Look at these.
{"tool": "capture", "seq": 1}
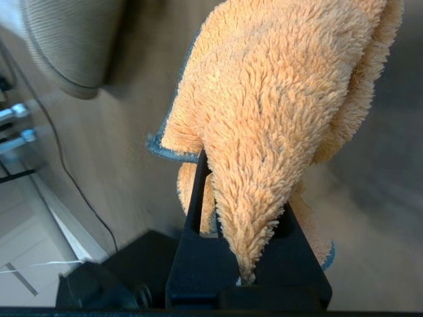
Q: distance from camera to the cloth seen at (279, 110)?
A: 81 mm.
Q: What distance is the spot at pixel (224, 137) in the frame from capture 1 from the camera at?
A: 85 mm.
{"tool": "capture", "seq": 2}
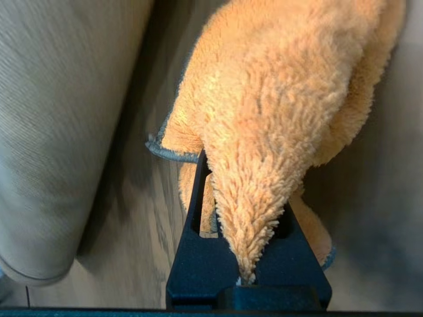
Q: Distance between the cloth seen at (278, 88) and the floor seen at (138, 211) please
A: 241 mm.
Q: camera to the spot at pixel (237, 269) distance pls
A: 72 mm.
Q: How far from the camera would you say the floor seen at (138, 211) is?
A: 291 mm.
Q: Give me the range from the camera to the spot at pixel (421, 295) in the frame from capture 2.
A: 144 mm.
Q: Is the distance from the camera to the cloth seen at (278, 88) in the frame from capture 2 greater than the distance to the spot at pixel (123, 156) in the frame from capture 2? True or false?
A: False.
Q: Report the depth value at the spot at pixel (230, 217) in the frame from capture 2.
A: 77 mm.
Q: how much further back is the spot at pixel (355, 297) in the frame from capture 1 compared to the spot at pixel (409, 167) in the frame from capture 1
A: 117 mm.
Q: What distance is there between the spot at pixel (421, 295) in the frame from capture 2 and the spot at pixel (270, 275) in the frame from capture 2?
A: 127 mm.
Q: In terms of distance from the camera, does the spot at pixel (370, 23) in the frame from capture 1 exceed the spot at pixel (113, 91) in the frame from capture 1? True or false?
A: False.
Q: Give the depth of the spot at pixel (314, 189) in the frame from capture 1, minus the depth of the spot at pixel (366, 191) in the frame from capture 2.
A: 154 mm.
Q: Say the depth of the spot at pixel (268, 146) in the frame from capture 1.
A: 78 mm.
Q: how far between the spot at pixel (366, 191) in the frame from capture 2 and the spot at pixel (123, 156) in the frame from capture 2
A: 205 mm.
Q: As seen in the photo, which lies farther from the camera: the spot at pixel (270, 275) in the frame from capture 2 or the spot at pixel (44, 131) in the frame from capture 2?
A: The spot at pixel (44, 131) in the frame from capture 2.
